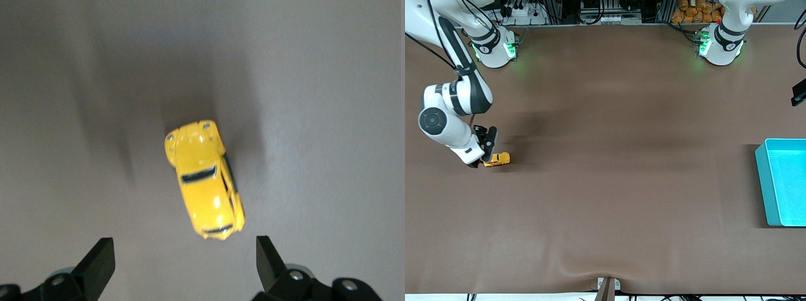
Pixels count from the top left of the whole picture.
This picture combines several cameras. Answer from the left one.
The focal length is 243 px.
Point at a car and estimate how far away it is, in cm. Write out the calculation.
Position in the image: (203, 180)
Opposite edges: (185, 125), (227, 237)
Span in the image = √((227 − 185)² + (237 − 125)²) = 120 px
Real span ≈ 9.8 cm
Distance = focal length × real span ÷ span in the image = 243 × 9.8 ÷ 120 = 19.8 cm
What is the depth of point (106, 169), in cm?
22.8
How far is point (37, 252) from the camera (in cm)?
25.8
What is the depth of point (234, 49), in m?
0.19
